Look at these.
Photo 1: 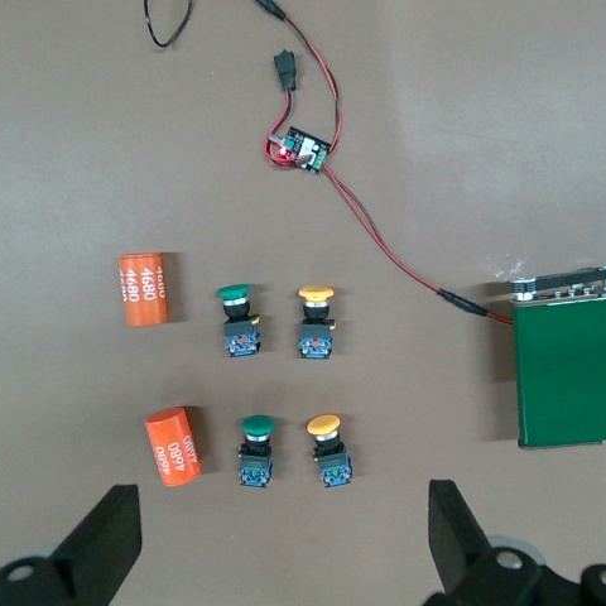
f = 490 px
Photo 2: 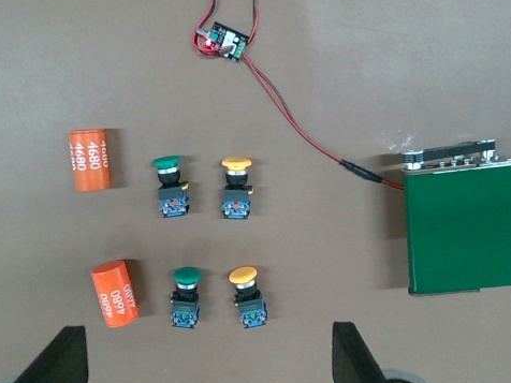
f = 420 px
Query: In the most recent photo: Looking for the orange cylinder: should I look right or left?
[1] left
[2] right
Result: 1
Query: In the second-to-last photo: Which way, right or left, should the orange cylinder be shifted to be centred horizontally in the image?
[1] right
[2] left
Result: 1
